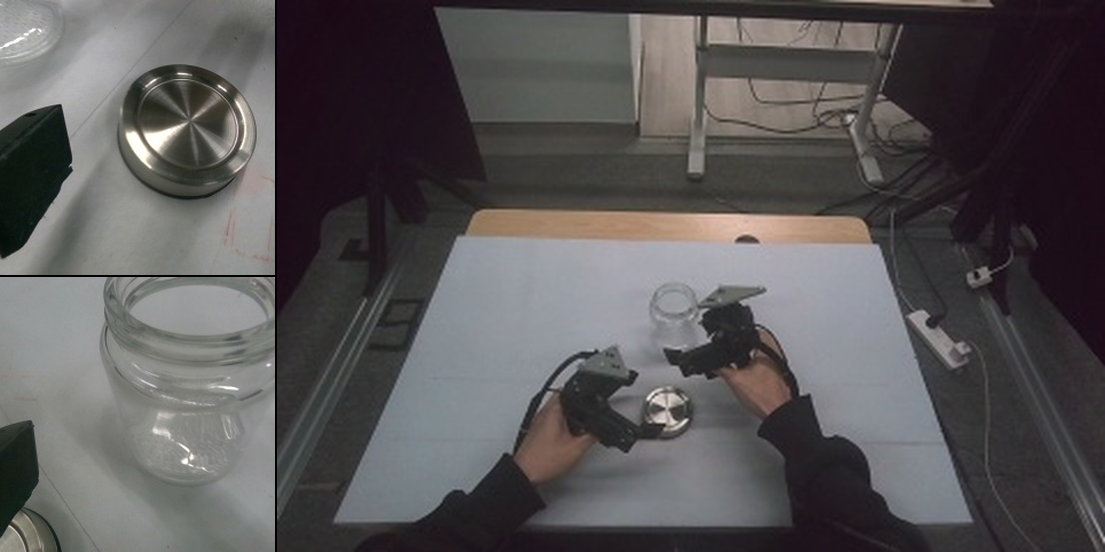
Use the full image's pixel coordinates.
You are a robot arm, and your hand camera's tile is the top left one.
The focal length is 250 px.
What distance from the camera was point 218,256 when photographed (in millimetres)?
112

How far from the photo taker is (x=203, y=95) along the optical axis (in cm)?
13.3

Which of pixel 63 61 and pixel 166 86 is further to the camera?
pixel 63 61

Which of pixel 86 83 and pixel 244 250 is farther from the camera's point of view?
pixel 86 83

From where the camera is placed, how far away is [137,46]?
0.170 meters

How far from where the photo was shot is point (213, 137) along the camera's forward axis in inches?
4.78

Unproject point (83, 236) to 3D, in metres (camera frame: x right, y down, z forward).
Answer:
(-0.023, 0.044, 0.114)

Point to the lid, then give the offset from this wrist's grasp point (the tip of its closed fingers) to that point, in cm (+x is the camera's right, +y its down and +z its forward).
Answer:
(186, 130), offset (0.2, 0.1, 1.7)

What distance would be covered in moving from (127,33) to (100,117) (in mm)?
70

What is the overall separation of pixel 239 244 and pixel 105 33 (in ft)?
0.500

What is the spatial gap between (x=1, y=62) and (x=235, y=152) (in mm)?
139

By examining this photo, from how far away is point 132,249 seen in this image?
0.112m

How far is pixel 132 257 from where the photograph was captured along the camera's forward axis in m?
0.111

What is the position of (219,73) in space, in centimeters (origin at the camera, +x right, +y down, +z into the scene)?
(5.6, -4.4, 16.5)

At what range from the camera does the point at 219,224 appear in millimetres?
119

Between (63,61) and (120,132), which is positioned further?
(63,61)

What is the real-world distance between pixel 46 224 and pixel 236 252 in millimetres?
88

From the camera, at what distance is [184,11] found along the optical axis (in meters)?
0.191
